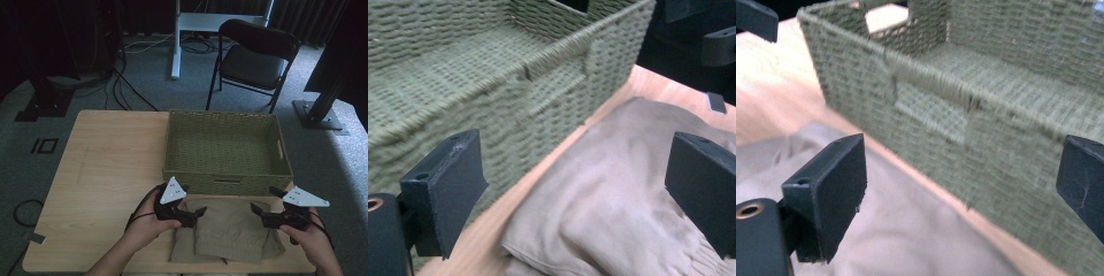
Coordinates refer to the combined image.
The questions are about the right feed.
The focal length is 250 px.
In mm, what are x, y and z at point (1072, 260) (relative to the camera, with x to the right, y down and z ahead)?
(106, 86, 166)

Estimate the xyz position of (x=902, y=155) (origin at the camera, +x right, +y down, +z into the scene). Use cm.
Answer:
(-1.8, 1.9, 26.7)

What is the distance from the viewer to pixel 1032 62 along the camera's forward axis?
37.0 cm

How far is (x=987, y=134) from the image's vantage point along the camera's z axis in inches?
6.50

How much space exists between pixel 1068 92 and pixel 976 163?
9.52 inches

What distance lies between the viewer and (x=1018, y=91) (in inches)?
13.79

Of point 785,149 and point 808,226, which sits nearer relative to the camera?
point 808,226

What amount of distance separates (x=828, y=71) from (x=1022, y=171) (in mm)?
239

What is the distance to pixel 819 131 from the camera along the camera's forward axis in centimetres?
31.4

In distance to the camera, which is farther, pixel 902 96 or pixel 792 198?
pixel 902 96

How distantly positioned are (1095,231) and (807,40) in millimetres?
315

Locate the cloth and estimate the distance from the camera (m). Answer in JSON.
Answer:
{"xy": [884, 224], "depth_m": 0.221}

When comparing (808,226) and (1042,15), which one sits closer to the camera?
(808,226)

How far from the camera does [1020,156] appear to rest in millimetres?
154

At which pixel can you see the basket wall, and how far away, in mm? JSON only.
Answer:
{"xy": [1041, 46], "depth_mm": 351}

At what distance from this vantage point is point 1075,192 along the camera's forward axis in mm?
85

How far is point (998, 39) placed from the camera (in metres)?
0.393

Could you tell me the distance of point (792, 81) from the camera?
406mm

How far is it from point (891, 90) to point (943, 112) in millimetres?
118
